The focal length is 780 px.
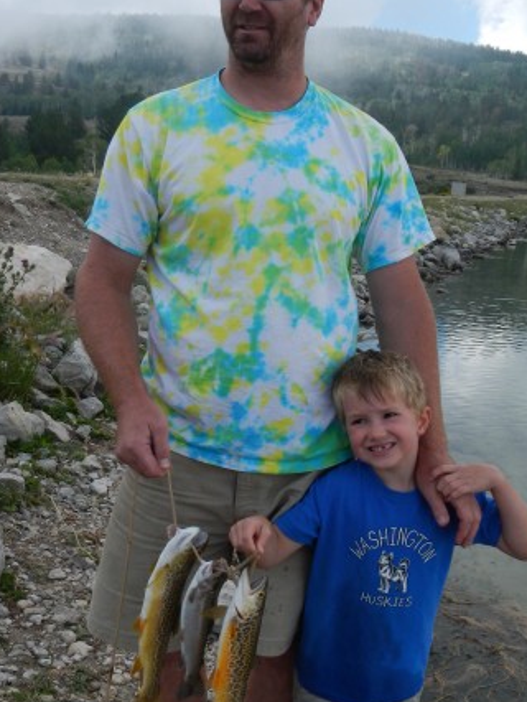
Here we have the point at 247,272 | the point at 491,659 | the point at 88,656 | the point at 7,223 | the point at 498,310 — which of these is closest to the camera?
the point at 247,272

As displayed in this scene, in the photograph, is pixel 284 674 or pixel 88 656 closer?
pixel 284 674

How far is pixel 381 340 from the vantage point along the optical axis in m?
2.89

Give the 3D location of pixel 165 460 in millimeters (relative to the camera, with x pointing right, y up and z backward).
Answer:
(-307, -345, -2490)

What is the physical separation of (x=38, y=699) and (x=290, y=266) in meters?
2.52

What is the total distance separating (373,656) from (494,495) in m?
0.67

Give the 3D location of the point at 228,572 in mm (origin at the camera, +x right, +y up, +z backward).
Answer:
(-109, -695, -2464)

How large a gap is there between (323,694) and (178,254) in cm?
157

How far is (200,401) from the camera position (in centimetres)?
259

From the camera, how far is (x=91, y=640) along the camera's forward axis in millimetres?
4314

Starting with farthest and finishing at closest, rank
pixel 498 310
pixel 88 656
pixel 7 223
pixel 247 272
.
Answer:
pixel 498 310 > pixel 7 223 > pixel 88 656 > pixel 247 272

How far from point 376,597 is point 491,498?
0.51 meters

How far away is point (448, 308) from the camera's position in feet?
61.5

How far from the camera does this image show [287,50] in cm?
259

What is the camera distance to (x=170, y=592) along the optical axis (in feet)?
8.37

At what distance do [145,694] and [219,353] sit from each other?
1178mm

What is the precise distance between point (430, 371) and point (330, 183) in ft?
2.52

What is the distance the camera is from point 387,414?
2.51 metres

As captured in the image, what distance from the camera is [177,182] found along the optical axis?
2.51 meters

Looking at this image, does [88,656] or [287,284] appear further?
[88,656]

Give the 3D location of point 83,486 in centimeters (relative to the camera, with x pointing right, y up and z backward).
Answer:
(-135, -102, -597)

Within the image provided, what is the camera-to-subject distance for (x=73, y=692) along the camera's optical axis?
3.88 metres

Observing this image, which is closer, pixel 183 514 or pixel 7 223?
pixel 183 514
